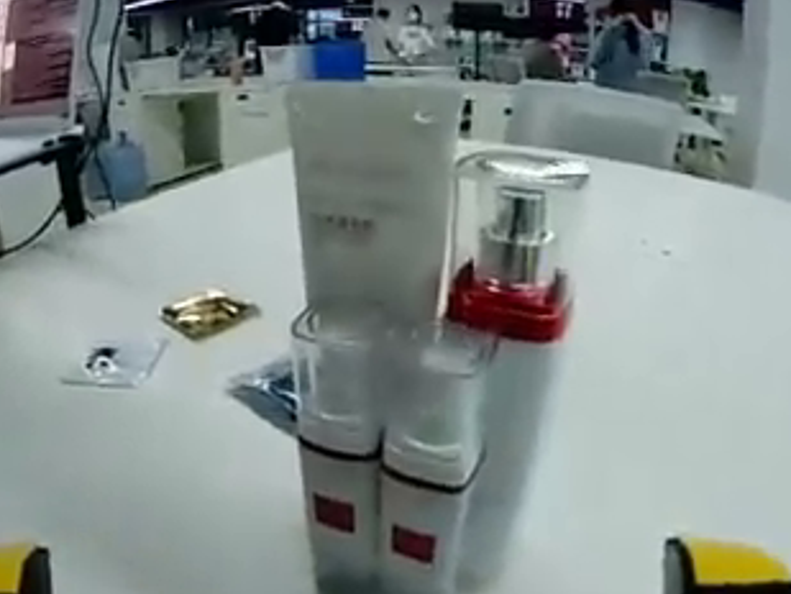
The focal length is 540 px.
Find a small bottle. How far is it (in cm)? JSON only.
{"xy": [441, 362], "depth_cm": 14.3}
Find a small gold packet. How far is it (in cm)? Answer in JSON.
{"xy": [200, 313], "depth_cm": 42.1}
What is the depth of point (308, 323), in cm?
16.1
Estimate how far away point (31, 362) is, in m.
0.359
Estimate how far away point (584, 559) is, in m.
0.206
